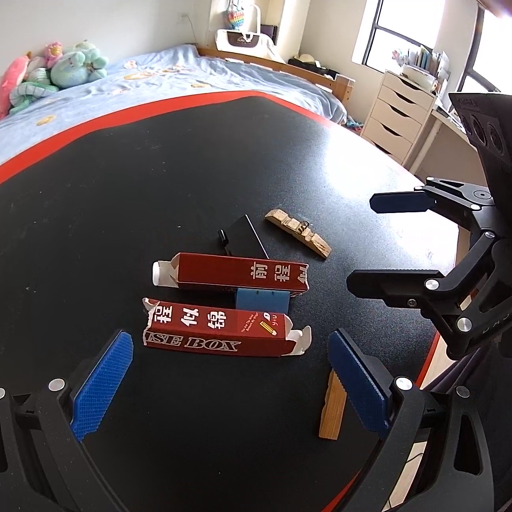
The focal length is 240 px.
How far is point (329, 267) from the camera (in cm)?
17.4
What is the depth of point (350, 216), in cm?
21.3
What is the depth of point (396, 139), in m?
1.056
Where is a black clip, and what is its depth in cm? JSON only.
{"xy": [241, 236], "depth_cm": 16.4}
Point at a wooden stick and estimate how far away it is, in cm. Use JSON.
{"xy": [332, 408], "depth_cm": 11.1}
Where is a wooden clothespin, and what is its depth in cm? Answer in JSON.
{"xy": [298, 232], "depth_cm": 17.9}
